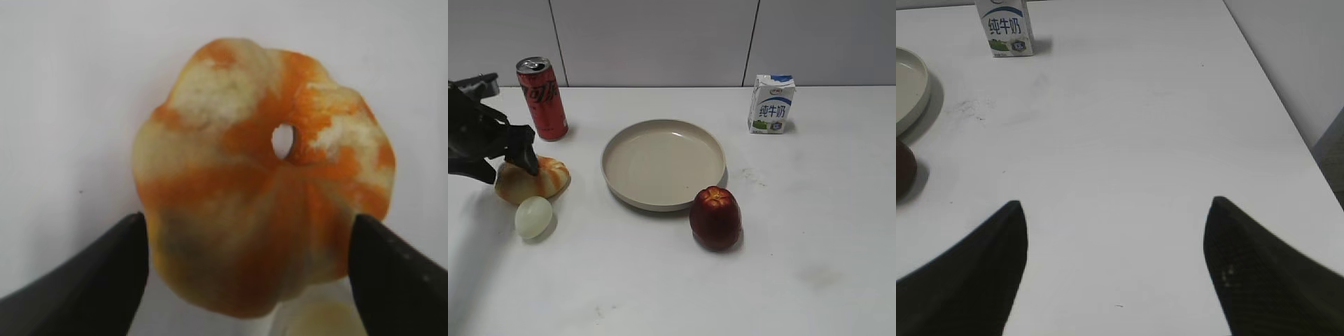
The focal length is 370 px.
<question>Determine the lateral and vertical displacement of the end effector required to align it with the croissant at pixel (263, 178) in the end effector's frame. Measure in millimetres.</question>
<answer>right by 4; up by 24</answer>
